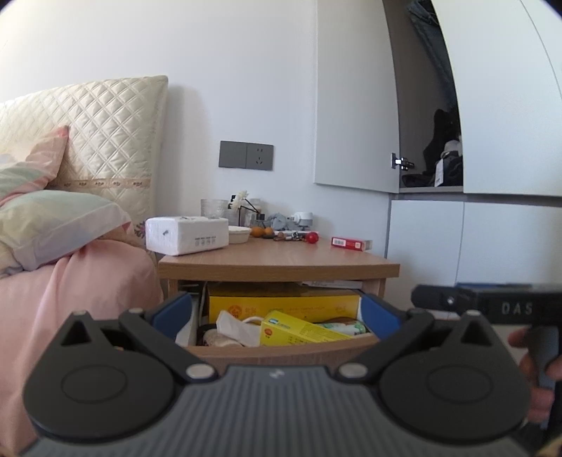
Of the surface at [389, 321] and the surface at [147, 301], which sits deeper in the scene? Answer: surface at [147, 301]
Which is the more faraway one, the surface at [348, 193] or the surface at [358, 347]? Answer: surface at [348, 193]
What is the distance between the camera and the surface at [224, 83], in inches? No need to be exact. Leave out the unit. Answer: 29
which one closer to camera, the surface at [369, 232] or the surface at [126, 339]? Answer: surface at [126, 339]
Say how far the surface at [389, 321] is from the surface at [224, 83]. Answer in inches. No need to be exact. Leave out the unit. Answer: 34
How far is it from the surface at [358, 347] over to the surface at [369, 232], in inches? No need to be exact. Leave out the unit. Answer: 31
